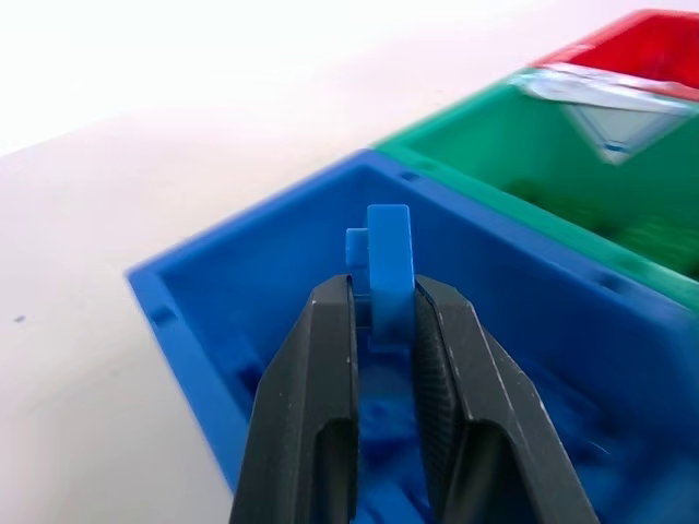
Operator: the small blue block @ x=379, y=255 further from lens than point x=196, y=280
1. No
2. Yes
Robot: 1. No
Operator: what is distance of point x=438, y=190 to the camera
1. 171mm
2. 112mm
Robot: 1. 171mm
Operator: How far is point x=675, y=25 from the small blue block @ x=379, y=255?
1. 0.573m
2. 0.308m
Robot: 2. 0.308m
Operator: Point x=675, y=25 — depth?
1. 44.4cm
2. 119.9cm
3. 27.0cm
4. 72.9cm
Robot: 3. 27.0cm
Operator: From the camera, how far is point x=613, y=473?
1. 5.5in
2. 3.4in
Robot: 1. 5.5in
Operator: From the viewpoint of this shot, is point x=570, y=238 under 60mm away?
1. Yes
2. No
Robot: 2. No
